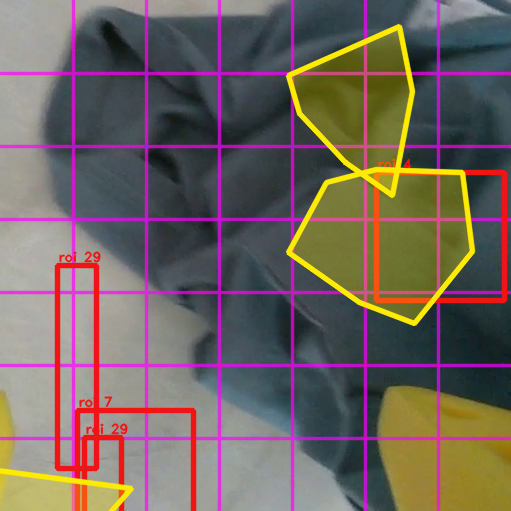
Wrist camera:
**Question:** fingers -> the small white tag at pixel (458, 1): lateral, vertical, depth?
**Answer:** right: 13.7 cm, up: 6.2 cm and forward: 21.3 cm

